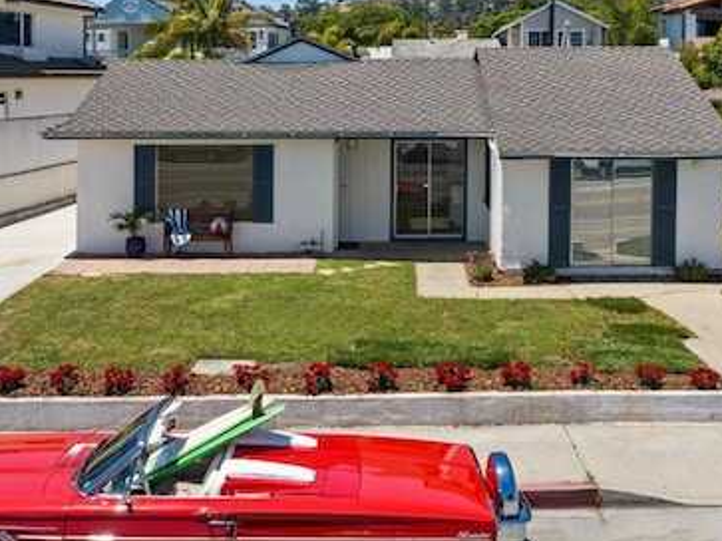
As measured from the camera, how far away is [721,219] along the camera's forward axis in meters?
17.5

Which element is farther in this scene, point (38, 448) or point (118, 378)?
point (118, 378)

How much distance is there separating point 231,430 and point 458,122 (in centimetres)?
1286

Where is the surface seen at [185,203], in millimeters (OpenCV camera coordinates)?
(-3315, -1268, 19540)

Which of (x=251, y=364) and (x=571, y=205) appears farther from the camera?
(x=571, y=205)

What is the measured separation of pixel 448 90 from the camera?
20970mm

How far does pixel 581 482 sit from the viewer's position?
9.44m

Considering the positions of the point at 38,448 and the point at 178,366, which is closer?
the point at 38,448

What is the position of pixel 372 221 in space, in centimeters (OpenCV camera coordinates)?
(24, -99, 2073)

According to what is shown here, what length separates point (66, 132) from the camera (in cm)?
1877

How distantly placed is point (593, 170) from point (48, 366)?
955 centimetres

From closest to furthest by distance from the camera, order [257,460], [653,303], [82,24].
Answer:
[257,460] → [653,303] → [82,24]

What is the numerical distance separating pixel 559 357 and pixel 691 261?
5.83 meters

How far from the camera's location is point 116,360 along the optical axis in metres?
12.6

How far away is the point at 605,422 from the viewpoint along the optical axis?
11076 millimetres

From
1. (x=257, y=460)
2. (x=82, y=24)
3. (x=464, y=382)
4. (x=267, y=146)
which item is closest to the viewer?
(x=257, y=460)

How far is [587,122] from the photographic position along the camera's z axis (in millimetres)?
18046

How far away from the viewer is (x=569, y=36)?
61.1m

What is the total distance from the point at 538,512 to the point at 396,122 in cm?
1147

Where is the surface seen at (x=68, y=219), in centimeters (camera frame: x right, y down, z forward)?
(-696, -122, 2463)

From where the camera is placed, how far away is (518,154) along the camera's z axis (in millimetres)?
16952

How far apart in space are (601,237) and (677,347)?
4.66 meters

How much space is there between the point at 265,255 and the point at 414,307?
4.98 metres
